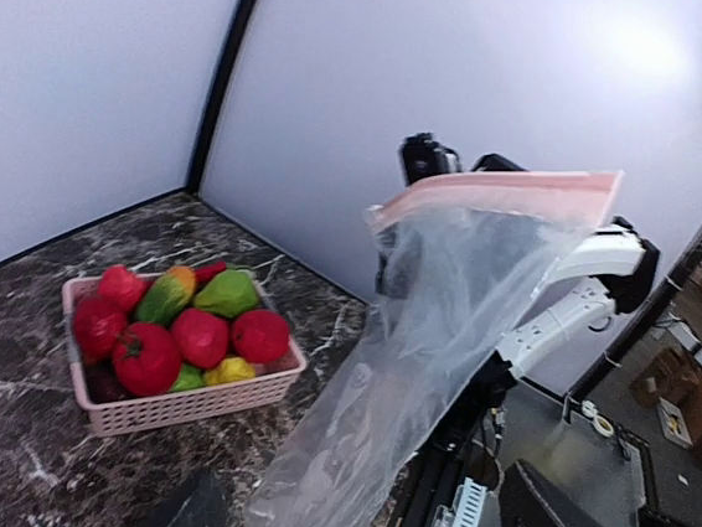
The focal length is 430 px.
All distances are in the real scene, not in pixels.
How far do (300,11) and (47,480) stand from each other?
2.904ft

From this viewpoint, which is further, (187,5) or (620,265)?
(187,5)

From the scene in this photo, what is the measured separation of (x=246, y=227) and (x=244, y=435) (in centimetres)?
57.5

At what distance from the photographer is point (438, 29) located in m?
0.671

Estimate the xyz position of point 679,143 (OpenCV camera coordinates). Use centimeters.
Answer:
(57.0, -20.9, 56.6)

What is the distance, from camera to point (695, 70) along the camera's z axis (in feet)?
1.660

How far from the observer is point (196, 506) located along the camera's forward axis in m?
0.078

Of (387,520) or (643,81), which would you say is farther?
(643,81)

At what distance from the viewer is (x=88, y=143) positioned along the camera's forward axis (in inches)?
25.02

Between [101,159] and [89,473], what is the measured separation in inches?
21.85

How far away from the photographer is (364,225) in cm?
86.4

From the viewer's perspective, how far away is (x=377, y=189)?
32.57 inches

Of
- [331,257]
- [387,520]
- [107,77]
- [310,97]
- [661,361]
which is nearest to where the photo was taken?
[387,520]

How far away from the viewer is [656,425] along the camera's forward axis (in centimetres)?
230.0

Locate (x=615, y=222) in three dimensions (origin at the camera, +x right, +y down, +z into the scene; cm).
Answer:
(39.4, -6.1, 54.8)

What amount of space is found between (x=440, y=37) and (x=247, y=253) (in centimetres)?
55.7

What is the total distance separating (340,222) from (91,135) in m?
0.524

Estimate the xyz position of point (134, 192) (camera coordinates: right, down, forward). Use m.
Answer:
(-0.462, -0.151, 0.821)

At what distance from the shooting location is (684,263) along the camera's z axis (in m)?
0.616

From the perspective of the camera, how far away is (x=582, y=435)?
75.3cm

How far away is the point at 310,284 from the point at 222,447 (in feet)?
1.354

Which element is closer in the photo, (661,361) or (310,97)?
(310,97)

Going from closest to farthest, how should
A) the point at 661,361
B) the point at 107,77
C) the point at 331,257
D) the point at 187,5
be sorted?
the point at 107,77 → the point at 187,5 → the point at 331,257 → the point at 661,361
